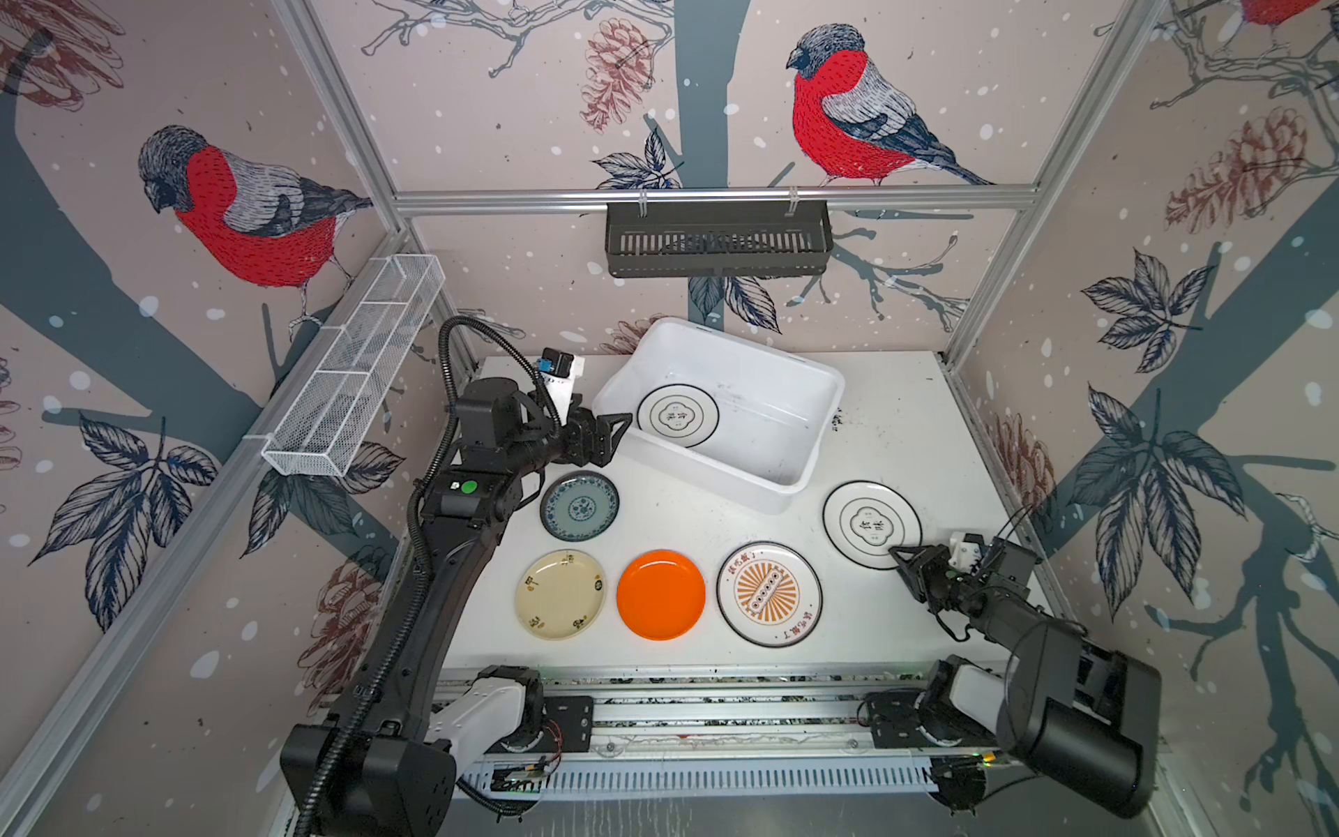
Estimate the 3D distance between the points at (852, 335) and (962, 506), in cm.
46.0
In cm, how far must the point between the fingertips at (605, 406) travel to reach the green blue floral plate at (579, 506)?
32.6
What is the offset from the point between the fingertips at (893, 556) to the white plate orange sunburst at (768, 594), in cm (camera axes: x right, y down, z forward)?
-22.8, 5.4, -3.4
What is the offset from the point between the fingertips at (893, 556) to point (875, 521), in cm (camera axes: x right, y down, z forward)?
-1.3, -5.1, 5.2
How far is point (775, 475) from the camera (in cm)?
102.5
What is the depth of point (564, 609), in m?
0.848
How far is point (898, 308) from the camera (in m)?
1.169
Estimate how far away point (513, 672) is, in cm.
67.1
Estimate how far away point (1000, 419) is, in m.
1.087
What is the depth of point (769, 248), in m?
1.073
